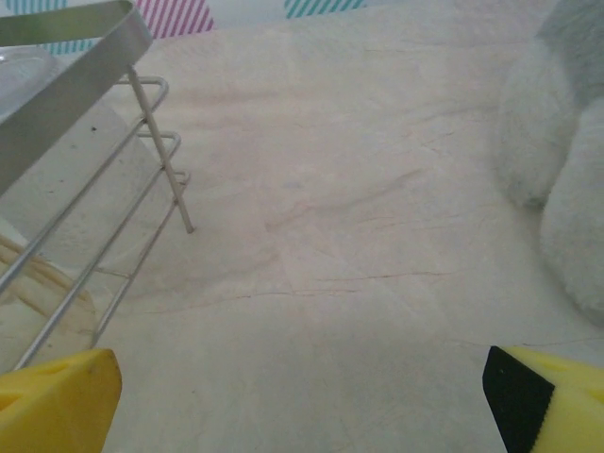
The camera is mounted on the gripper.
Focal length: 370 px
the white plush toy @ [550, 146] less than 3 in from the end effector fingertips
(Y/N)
N
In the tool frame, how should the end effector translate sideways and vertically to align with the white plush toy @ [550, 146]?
right: 4.1 in, up: 1.4 in
